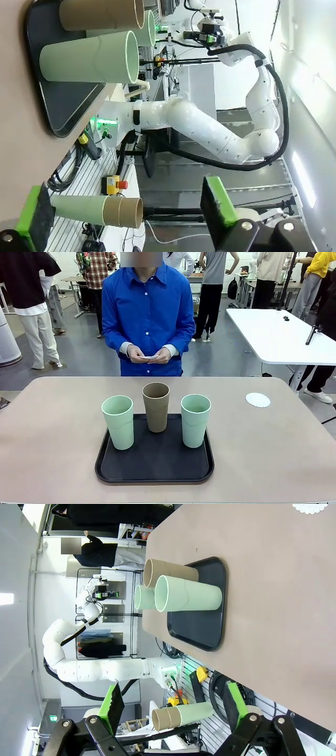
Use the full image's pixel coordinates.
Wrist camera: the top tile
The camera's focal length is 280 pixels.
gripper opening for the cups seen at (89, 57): 7.0 centimeters.
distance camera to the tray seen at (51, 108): 52.0 centimeters.
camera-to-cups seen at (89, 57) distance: 42.8 centimeters.
